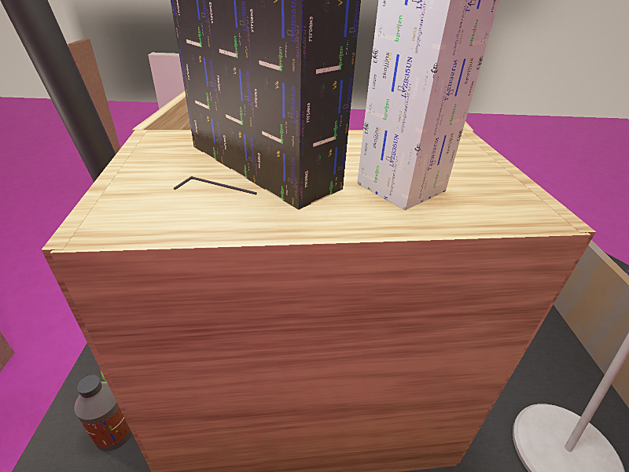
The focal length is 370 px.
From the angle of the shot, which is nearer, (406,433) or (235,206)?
(235,206)

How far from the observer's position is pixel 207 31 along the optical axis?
35.0 cm

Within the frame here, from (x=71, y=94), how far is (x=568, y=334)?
3.675 ft

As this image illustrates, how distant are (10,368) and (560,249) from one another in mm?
2128

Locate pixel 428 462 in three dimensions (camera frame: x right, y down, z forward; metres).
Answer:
(0.185, 0.366, 0.601)

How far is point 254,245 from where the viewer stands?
310 millimetres

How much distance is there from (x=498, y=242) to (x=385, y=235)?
104 mm

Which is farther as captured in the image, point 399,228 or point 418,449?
point 418,449

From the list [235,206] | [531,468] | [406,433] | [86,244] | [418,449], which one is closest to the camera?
[86,244]

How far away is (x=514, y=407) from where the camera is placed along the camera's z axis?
27.95 inches

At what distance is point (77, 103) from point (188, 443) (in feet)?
1.865

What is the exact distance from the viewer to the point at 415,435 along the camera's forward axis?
539 mm

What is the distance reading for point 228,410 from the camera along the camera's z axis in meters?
0.449

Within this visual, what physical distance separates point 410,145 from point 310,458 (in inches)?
18.45

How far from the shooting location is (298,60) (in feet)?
0.920

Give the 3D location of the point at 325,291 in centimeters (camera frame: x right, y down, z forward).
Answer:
(1.1, 5.2, 34.9)

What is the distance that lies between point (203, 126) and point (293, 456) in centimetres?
46.8

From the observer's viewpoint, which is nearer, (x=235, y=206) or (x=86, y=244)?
(x=86, y=244)

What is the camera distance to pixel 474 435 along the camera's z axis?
0.568 m

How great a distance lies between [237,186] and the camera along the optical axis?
1.276 feet

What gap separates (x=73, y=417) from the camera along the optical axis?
66.1cm

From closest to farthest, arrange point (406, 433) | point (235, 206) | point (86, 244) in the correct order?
point (86, 244) < point (235, 206) < point (406, 433)

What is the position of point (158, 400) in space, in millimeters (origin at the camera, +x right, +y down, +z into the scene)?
(-177, 185, 421)
